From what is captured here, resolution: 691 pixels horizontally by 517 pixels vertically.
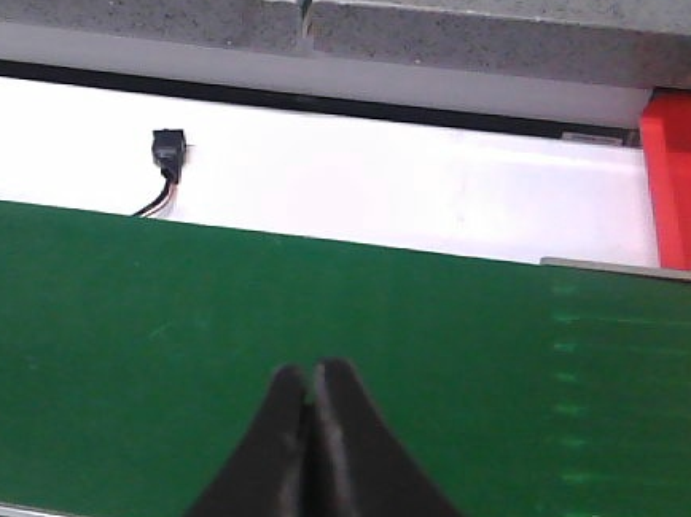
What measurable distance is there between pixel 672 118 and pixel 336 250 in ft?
0.86

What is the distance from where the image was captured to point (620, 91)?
0.50m

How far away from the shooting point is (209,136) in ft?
1.73

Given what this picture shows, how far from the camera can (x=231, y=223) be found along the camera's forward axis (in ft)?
1.56

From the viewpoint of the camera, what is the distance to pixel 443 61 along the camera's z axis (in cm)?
48.8

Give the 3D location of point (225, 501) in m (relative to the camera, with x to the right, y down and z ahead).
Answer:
(-0.012, 0.024, 0.078)

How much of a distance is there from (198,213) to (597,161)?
26.1 cm

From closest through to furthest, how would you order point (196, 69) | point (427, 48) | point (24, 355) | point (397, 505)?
point (397, 505) < point (24, 355) < point (427, 48) < point (196, 69)

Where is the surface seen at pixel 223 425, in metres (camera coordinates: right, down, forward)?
(-0.049, 0.067, 0.317)

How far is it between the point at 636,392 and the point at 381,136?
260mm

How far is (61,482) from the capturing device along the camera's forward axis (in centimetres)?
30.0

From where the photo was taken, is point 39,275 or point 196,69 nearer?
point 39,275

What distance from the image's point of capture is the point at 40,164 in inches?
19.90

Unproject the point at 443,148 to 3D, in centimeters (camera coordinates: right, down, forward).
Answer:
(6.5, -7.4, 52.5)

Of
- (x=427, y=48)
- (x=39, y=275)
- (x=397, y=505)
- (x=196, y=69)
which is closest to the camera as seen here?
(x=397, y=505)

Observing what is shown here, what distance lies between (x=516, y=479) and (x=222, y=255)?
0.16m

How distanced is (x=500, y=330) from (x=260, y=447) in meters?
0.27

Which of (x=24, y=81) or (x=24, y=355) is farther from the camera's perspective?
(x=24, y=81)

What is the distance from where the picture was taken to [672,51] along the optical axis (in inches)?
18.10

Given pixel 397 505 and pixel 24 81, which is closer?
pixel 397 505

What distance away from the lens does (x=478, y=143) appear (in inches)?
20.79

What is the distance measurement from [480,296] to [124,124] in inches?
11.65

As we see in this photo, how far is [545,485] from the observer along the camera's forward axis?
30.6 cm
